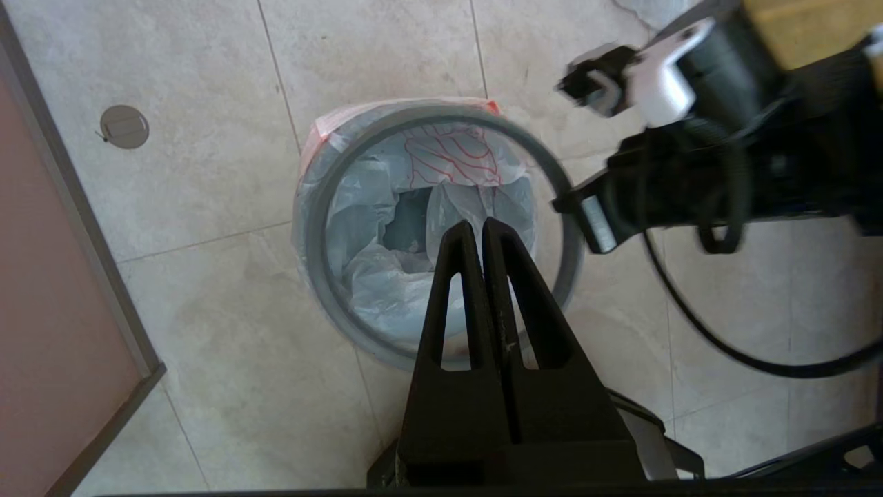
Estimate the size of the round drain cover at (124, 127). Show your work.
True span: about 5.8 cm
Opposite edges: (124, 105), (124, 148)
Span in pixels = 148 - 105 = 43 px
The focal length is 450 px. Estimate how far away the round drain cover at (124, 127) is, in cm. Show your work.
Distance = focal length * true span / span in pixels = 450 * 5.8 / 43 = 60.7 cm
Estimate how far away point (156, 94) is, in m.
0.628
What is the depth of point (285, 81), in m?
0.656
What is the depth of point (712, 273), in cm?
88.9
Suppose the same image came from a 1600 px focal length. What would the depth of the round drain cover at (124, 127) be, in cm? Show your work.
Distance = focal length * true span / span in pixels = 1600 * 5.8 / 43 = 215.8 cm
